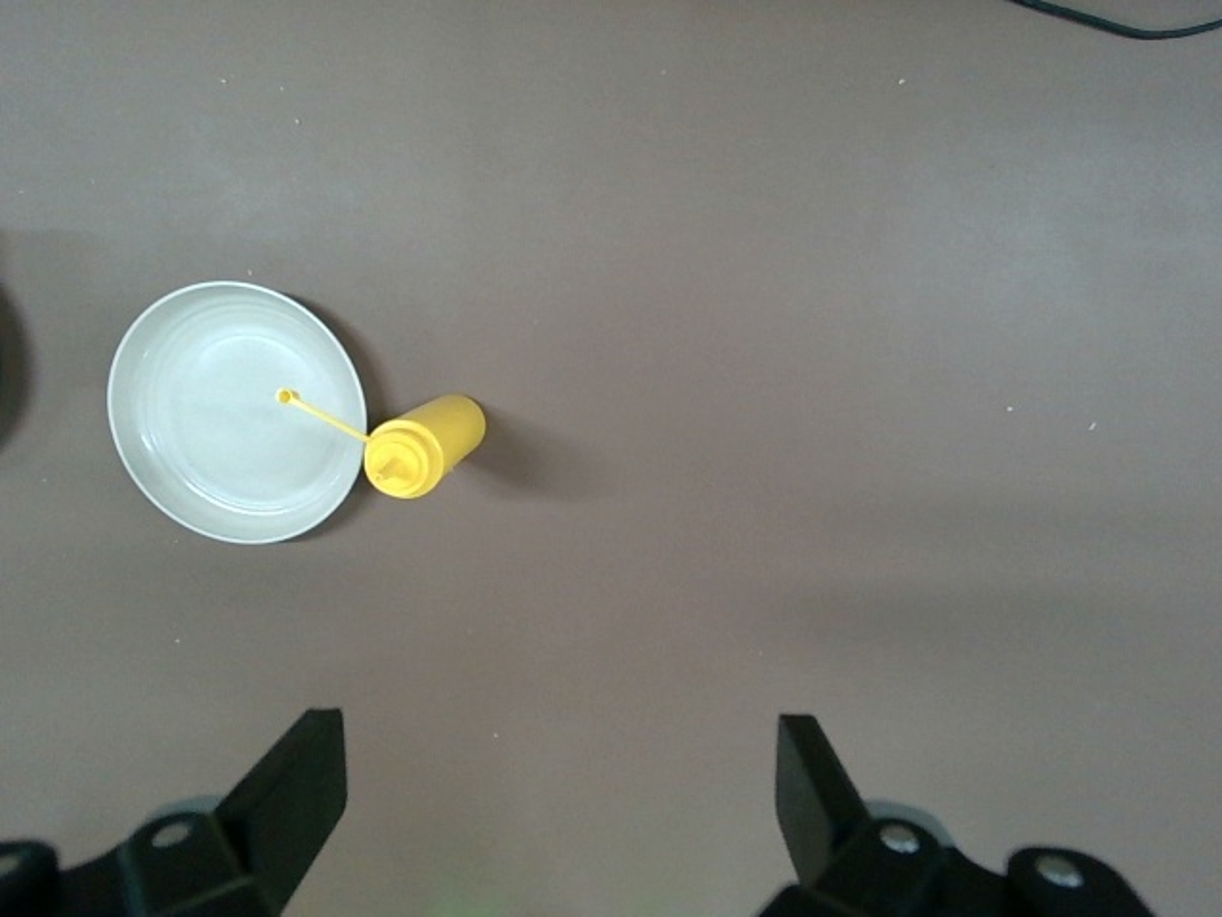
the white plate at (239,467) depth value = 574mm
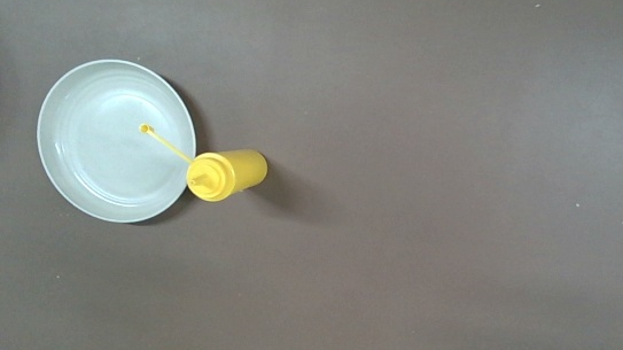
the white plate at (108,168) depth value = 561mm
